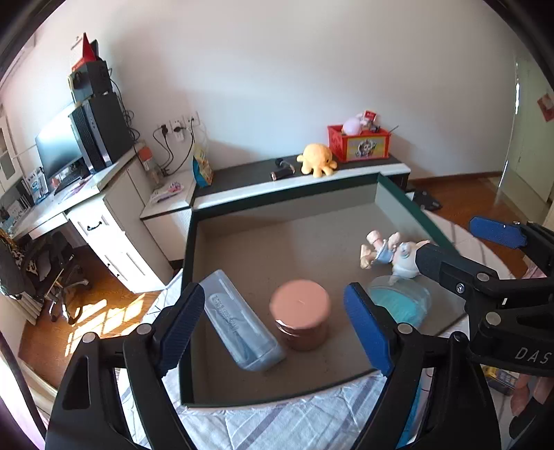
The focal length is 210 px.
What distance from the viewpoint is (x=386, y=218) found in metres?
0.286

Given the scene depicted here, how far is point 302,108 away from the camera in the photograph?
1.075 m

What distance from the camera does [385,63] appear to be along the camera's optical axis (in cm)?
89.2

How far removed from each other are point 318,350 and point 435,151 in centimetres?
191.9

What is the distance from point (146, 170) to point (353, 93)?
129.5cm

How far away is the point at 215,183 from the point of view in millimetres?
1114

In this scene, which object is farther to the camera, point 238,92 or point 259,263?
point 238,92

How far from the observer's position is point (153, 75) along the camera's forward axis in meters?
0.805

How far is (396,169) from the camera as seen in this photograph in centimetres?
99.9

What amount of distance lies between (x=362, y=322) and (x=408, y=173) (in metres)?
1.205

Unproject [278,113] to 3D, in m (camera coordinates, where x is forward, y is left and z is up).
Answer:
(1.081, -0.034, 0.647)

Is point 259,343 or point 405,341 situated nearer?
point 405,341

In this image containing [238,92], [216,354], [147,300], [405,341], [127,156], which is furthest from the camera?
[147,300]

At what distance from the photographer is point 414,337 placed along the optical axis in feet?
0.202

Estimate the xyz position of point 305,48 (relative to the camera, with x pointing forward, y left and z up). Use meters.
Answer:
(0.842, -0.179, 0.977)

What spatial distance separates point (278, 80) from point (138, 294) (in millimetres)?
1500

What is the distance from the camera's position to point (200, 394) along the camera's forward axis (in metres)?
0.129
